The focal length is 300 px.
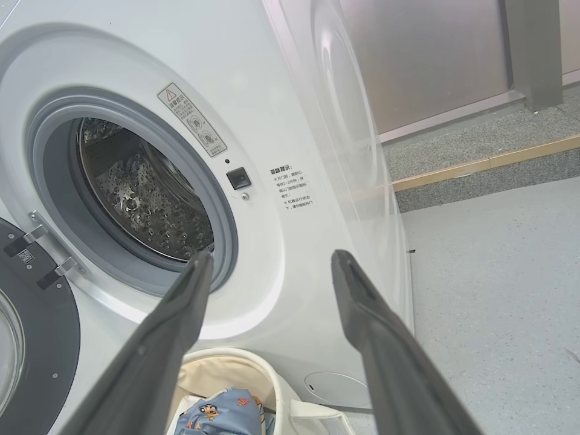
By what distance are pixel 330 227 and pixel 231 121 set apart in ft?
0.479

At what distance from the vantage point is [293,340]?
1.479 feet

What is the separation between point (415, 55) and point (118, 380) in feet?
4.137

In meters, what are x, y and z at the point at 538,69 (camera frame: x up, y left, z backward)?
(0.503, -0.846, -1.020)

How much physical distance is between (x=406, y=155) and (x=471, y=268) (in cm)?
47.5

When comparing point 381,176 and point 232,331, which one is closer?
point 232,331

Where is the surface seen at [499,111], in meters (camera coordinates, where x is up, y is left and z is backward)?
(0.378, -0.746, -1.081)

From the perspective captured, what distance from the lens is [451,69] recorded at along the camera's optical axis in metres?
1.067

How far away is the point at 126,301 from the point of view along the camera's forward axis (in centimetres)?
55.8

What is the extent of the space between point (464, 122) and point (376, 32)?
17.94 inches

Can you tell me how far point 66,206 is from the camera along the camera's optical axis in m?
0.469

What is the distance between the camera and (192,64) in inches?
10.08

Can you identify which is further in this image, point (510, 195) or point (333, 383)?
point (510, 195)

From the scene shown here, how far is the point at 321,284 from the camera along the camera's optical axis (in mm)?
367

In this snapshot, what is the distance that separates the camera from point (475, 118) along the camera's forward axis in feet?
3.605

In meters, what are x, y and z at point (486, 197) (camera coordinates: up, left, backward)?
(0.061, -0.608, -0.952)

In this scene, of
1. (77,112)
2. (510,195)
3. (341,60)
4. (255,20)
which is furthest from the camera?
(510,195)

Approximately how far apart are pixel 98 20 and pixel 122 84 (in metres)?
0.062

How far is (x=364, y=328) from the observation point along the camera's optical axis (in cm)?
7.7

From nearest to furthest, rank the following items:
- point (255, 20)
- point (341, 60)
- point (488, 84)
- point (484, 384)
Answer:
1. point (255, 20)
2. point (341, 60)
3. point (484, 384)
4. point (488, 84)

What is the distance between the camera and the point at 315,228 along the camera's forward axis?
322 millimetres

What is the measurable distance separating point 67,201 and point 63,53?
0.263m

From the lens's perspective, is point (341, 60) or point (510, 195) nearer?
point (341, 60)
